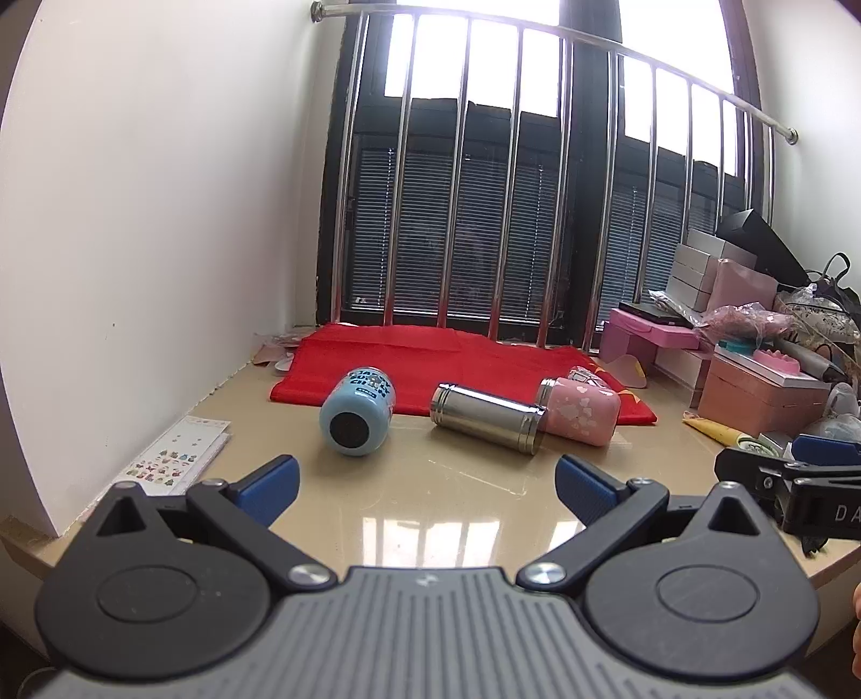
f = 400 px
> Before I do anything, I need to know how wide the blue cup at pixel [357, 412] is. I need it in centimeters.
~8.1 centimeters
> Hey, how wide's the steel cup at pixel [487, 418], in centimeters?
~5.8 centimeters
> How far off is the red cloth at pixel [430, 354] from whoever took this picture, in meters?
~0.760 meters
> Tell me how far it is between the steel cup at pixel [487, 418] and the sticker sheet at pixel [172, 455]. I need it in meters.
~0.402 meters
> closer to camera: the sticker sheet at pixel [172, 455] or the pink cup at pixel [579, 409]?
The sticker sheet
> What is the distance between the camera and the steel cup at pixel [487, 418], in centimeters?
~51.5 centimeters
